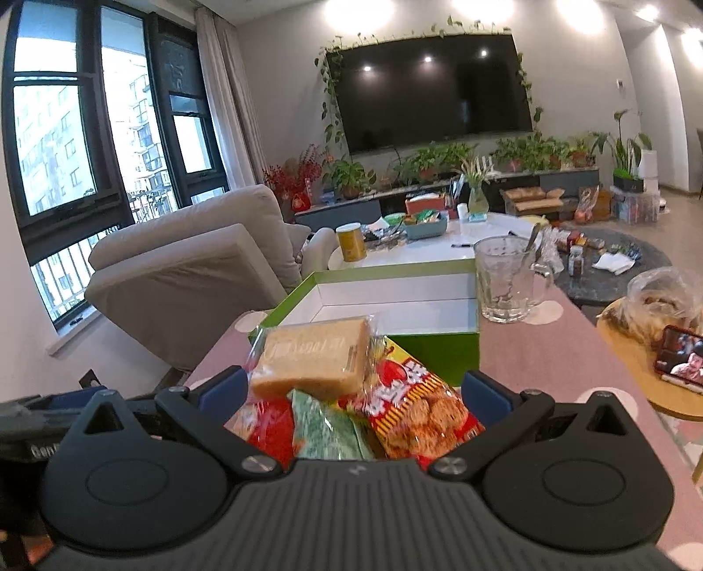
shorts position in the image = not visible
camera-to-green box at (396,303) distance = 0.52 m
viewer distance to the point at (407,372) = 0.26 m
